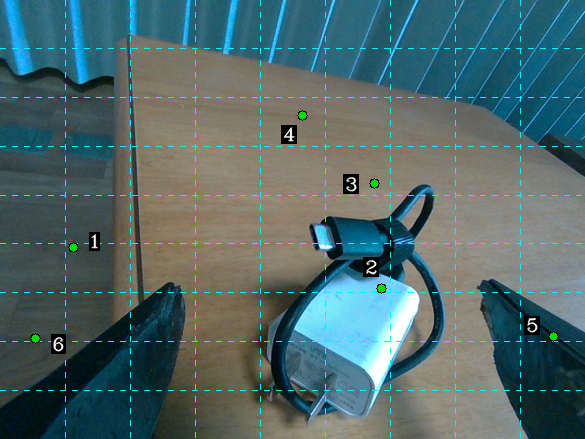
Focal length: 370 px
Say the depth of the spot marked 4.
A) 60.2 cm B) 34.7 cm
B)
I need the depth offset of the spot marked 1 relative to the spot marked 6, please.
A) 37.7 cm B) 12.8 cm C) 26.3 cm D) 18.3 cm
D)
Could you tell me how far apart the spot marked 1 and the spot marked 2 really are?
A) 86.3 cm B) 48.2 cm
A)
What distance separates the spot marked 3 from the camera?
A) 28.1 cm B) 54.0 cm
A)
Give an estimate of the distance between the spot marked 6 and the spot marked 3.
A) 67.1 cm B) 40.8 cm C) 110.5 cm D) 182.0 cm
A)
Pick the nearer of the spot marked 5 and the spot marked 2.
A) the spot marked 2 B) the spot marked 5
B)
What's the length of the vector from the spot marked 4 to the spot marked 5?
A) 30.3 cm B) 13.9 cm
A)
